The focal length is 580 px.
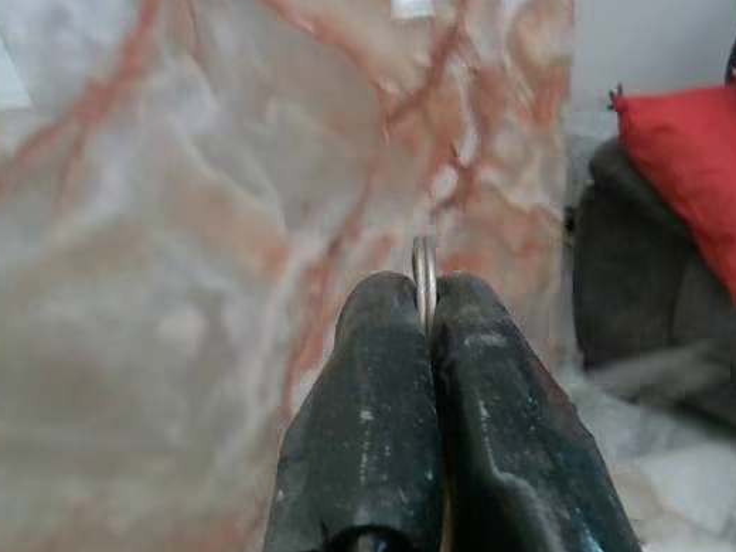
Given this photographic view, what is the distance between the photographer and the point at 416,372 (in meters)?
0.066

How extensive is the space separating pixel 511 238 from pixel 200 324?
29.8 cm

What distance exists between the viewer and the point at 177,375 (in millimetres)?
303

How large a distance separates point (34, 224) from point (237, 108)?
107 mm

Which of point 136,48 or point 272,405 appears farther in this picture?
point 272,405

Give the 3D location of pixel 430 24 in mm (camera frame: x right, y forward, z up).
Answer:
(41, 362, 162)

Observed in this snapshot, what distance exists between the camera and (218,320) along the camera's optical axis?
0.310 metres

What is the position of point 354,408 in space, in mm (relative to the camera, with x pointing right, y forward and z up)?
(-1, 61, -14)

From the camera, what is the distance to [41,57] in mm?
219

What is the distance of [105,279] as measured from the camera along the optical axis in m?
0.260

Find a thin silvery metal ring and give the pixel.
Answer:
(423, 268)

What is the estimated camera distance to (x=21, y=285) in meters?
0.236

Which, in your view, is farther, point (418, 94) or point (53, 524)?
point (418, 94)

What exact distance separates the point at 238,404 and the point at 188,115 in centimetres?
16.7

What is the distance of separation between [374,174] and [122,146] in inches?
6.29

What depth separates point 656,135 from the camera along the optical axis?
92.6cm

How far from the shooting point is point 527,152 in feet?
1.582

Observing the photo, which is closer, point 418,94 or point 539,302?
point 418,94
